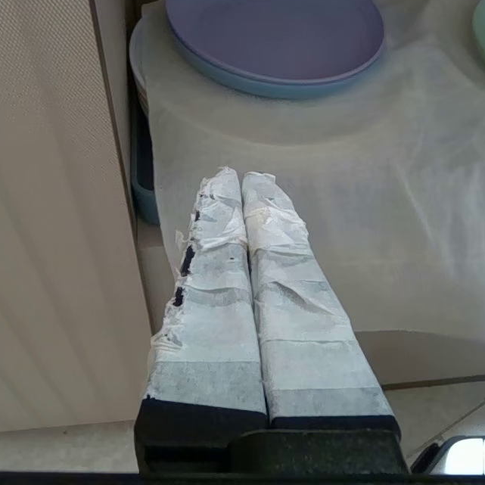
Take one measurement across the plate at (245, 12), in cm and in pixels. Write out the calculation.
Real size ≈ 19.2 cm
Edge pixels: (165, 0), (384, 35)
Size in the image = √((384 − 165)² + (35 − 0)²) = 222 px
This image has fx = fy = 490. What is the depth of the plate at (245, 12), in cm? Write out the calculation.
Depth = focal length × real size / size in the image = 490 × 19.2 / 222 = 42.4 cm
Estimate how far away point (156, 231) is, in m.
0.37
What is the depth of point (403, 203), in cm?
36.7
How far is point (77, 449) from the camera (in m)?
0.70
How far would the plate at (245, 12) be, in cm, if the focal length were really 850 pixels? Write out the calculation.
Depth = focal length × real size / size in the image = 850 × 19.2 / 222 = 73.5 cm
